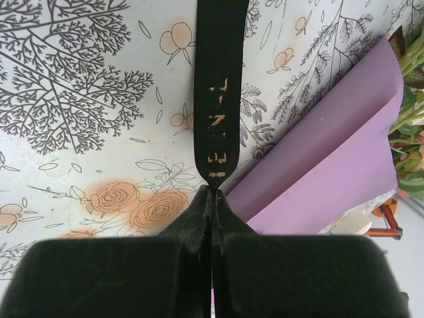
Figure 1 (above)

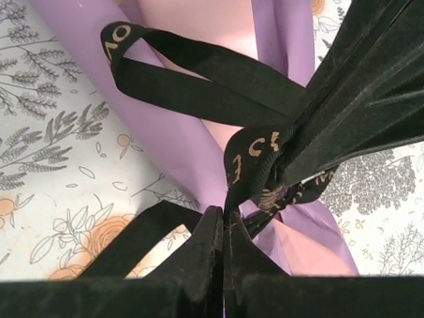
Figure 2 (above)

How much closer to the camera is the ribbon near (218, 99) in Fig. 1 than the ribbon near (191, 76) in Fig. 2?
9.0 cm

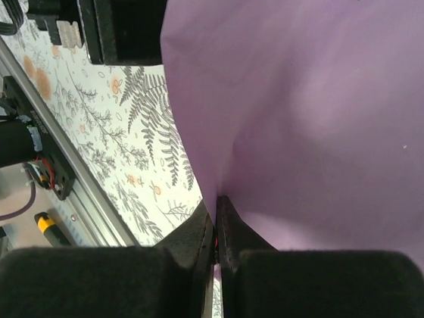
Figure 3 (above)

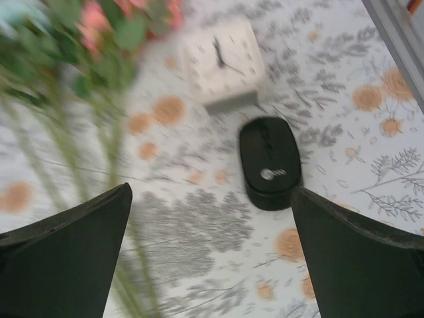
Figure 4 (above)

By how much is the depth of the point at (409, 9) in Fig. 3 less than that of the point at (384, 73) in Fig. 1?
4.2 cm

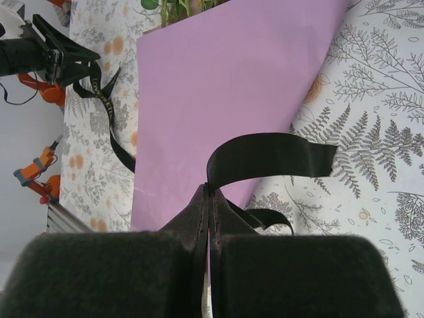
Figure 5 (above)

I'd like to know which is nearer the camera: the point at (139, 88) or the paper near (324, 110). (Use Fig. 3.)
the paper near (324, 110)

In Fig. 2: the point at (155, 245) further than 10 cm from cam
yes

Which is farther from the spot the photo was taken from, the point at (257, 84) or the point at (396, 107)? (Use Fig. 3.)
the point at (257, 84)

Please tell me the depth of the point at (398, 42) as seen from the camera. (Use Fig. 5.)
25.2 cm

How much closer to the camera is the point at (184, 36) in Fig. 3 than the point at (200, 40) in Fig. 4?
17.0 cm

